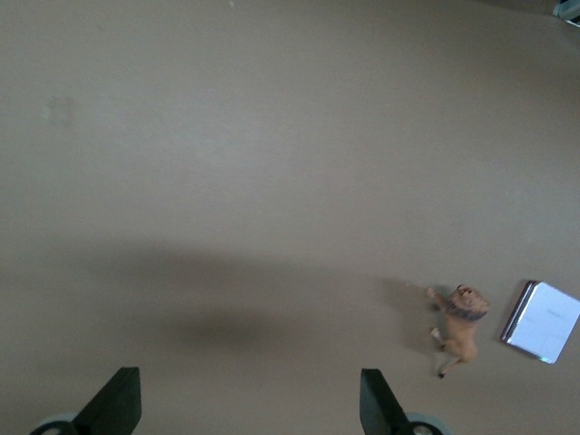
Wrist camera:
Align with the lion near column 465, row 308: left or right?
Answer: Right
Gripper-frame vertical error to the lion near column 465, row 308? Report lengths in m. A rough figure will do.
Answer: 0.04 meters down
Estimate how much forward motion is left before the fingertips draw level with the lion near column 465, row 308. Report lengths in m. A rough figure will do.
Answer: 0.23 meters
